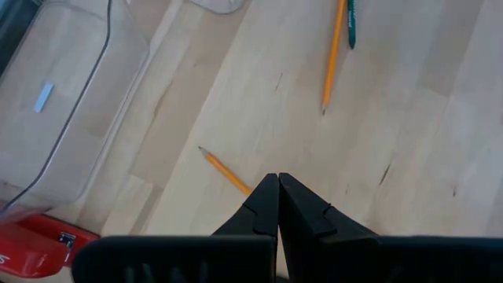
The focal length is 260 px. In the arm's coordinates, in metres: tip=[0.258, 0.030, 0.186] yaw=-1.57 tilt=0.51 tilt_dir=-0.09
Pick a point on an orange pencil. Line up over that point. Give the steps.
Orange pencil: pixel (210, 157)
Where the gripper would land: (255, 186)
Error right in the picture ≈ -0.053 m
Error up in the picture ≈ 0.034 m
Picture right, in the arm's axes = (cos(yaw), sin(yaw)) = (cos(-1.57), sin(-1.57)) = (0.001, -1.000)
Picture up, in the arm's axes = (-sin(yaw), cos(yaw)) = (1.000, 0.001)
Move = error right · picture right + error up · picture up = -0.053 · (0.001, -1.000) + 0.034 · (1.000, 0.001) = (0.034, 0.053) m
New position = tip + move = (0.258, 0.030) + (0.034, 0.053) = (0.292, 0.083) m
Distance to move = √(0.034² + 0.053²) = 0.063 m
Lined up to begin with (within 0.02 m)? 0.063 ≥ 0.02, so no
